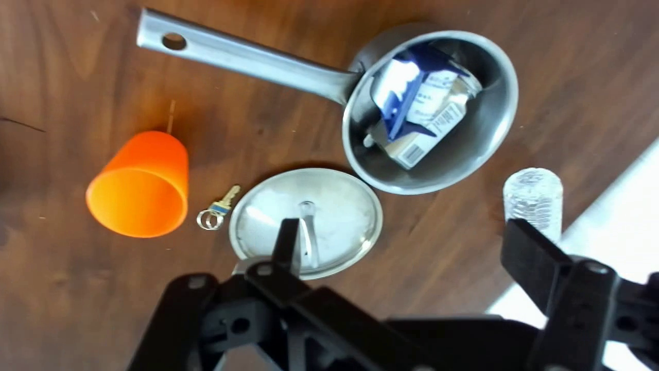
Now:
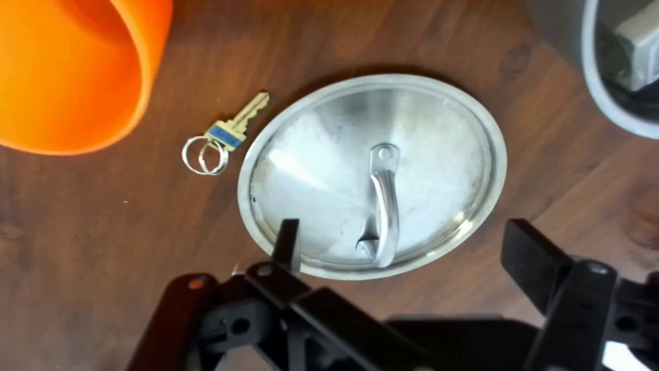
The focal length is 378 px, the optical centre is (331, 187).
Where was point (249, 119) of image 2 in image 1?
[231, 199]
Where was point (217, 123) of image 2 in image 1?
[214, 203]
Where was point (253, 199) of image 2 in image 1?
[239, 238]
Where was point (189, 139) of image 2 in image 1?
[200, 212]
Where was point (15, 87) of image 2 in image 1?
[130, 210]
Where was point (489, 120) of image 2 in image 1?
[360, 182]
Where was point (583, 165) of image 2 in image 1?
[428, 195]
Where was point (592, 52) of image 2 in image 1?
[359, 170]
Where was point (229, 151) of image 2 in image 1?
[223, 215]
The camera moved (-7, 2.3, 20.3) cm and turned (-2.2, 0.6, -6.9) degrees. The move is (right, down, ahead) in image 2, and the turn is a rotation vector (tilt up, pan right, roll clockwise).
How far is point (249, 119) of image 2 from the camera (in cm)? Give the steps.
In image 1: (231, 199)
Lens distortion: small
Corrected for the turn = (231, 199) rotated by (2.2, -0.6, 6.9) degrees = (227, 172)
Shift in y = 172 − 119 = 53 px
Pixels from centre = 172 − 187 = -15 px
Depth = (focal length × move down − pixels from centre × move ahead) ÷ shift = (378 × 2.3 − (-15) × 20.3) ÷ 53 = (869.4 − (-304.5)) ÷ 53 = 1173.9 ÷ 53 = 22.1 cm
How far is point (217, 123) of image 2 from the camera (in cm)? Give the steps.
In image 1: (214, 203)
Lens distortion: small
Corrected for the turn = (214, 203) rotated by (2.2, -0.6, 6.9) degrees = (209, 174)
Shift in y = 174 − 123 = 51 px
Pixels from centre = 174 − 187 = -13 px
Depth = (focal length × move down − pixels from centre × move ahead) ÷ shift = (378 × 2.3 − (-13) × 20.3) ÷ 51 = (869.4 − (-263.9)) ÷ 51 = 1133.3 ÷ 51 = 22.2 cm
